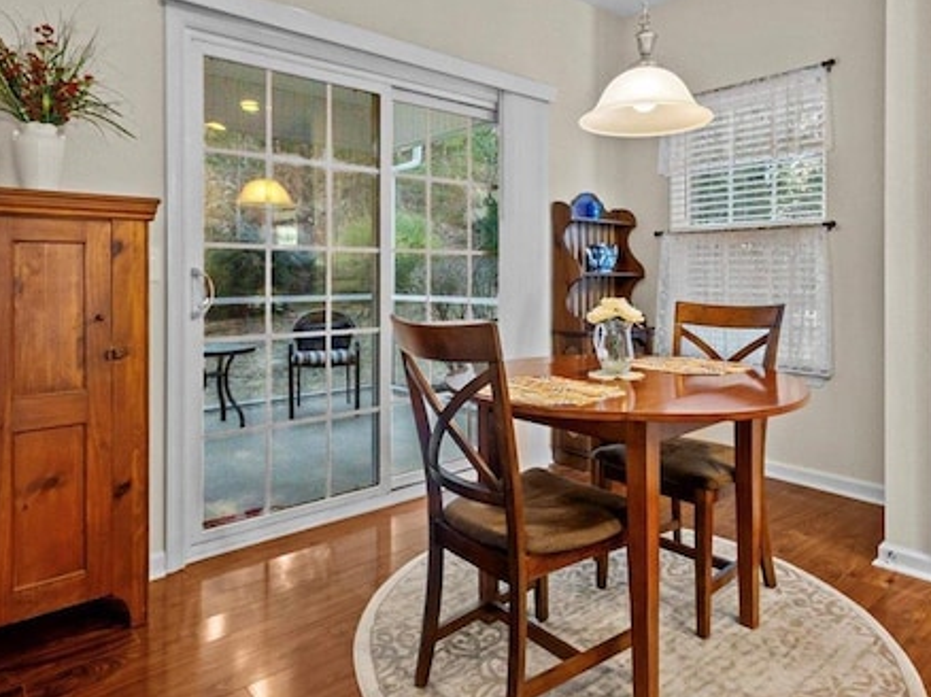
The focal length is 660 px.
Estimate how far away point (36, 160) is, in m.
1.998
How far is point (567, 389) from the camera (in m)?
1.896
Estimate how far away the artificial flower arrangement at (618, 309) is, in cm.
211.4
